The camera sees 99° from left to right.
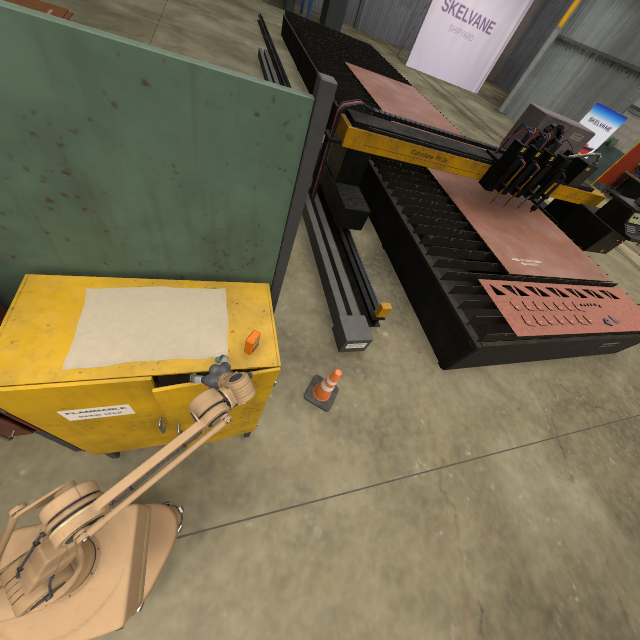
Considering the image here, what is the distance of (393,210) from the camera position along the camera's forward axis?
3891 mm

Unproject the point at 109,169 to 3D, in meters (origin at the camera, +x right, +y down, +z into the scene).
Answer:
(-0.626, -0.447, 0.806)

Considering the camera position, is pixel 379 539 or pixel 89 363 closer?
pixel 89 363

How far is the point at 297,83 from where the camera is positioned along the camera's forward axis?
746.8 cm

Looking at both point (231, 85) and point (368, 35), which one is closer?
point (231, 85)

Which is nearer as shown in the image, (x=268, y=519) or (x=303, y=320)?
(x=268, y=519)

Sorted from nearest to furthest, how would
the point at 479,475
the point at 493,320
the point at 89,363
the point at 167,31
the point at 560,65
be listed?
the point at 89,363, the point at 479,475, the point at 493,320, the point at 167,31, the point at 560,65

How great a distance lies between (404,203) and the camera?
153.04 inches

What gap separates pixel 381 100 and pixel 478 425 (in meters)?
7.138

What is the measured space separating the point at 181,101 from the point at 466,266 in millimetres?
3438

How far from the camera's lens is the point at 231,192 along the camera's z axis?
942 millimetres

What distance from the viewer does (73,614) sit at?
0.826 metres

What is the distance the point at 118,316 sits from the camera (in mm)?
1012

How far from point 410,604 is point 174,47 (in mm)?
10173

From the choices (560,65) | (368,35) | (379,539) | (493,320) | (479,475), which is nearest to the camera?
(379,539)

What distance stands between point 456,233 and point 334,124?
6.914 feet

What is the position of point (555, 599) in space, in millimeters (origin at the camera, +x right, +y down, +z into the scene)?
(1811, 2150, 2086)

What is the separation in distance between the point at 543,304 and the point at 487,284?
2.534 ft

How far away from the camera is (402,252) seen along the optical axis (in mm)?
3713

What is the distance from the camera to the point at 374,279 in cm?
363.7

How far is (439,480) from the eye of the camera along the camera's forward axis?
7.700 feet

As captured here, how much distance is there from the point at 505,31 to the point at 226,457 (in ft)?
75.390

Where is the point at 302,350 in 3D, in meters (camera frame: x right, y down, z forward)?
(-0.173, 0.302, 2.683)
